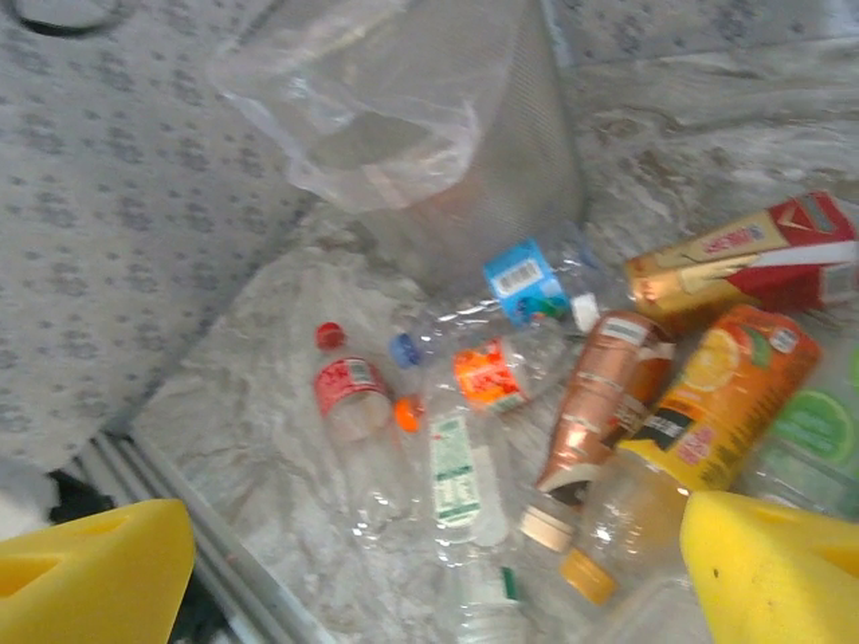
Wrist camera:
Quick question: if the gripper goes left, does it move away from the copper-labelled bottle at (597, 404)?
A: No B: Yes
=> B
Which way — left or right — should the gripper slide to avoid the tall orange juice bottle at (712, 404)?
A: right B: left
=> B
